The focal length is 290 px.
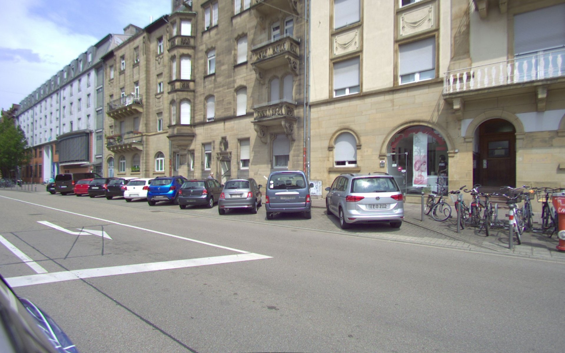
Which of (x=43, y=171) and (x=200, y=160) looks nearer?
(x=200, y=160)

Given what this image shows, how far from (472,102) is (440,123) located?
134 cm

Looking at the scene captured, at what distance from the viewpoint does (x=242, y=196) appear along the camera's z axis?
12254 millimetres

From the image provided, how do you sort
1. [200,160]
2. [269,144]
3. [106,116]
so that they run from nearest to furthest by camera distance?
[269,144]
[200,160]
[106,116]

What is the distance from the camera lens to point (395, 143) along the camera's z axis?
14.1m

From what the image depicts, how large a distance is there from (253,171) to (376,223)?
494 inches

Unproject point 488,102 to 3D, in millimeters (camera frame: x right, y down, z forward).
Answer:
(8319, -2796, 11627)

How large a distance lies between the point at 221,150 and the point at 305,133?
779 cm

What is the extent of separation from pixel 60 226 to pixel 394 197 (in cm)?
1020

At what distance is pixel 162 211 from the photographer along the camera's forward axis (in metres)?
14.7

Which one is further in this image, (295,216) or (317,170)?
(317,170)

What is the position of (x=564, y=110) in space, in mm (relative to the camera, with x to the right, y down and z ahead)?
(9948, -2204, 10205)

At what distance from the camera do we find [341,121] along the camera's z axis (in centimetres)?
1567

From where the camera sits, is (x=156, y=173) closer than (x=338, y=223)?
No

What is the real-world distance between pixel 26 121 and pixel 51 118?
64.0 ft

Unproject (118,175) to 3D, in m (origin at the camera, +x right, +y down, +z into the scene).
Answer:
(-17.77, 0.01, 32.60)

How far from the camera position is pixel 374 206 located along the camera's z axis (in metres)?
8.03

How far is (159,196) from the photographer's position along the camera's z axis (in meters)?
15.9

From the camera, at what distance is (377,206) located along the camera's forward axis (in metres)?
8.24

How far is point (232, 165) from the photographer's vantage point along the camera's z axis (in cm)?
2130

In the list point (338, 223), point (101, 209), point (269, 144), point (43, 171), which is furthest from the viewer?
point (43, 171)

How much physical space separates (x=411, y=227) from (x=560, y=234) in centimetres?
338

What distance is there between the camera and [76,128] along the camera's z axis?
43.3 metres
